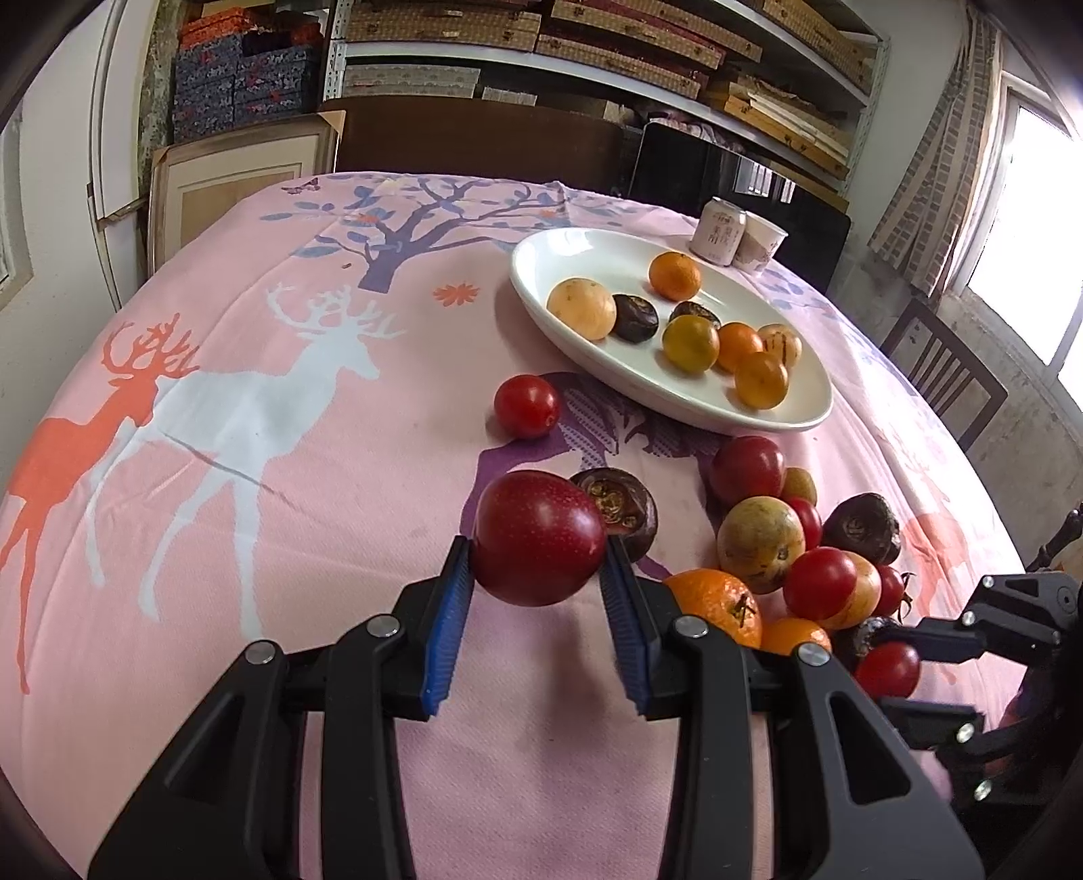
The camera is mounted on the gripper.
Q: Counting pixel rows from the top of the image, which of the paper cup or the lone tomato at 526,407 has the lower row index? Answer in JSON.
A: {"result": "the paper cup"}
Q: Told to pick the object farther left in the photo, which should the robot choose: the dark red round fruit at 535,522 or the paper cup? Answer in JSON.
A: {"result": "the dark red round fruit"}
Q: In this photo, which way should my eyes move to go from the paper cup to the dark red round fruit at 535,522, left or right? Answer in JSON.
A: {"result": "left"}
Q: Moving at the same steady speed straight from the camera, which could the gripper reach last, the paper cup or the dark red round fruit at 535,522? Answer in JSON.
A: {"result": "the paper cup"}
